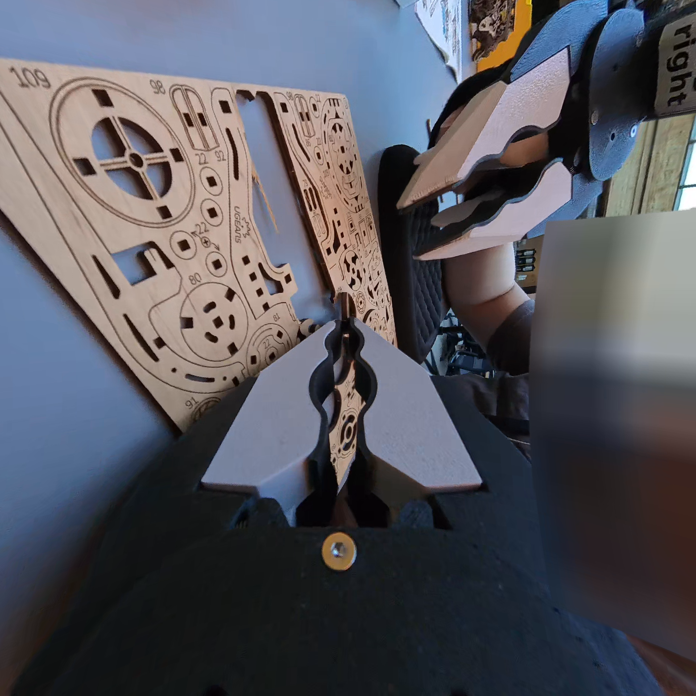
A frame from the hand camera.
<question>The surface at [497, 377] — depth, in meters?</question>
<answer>0.412 meters or so.</answer>
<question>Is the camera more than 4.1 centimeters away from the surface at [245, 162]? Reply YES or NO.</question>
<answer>YES</answer>
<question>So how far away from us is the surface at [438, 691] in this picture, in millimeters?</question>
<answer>Depth: 37 millimeters.</answer>
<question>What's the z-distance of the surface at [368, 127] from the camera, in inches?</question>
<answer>It's 7.5 inches away.</answer>
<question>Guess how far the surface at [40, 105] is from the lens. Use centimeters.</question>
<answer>That's 5.6 centimeters.</answer>
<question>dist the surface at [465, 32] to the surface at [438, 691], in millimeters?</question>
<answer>Looks like 788 millimeters.</answer>
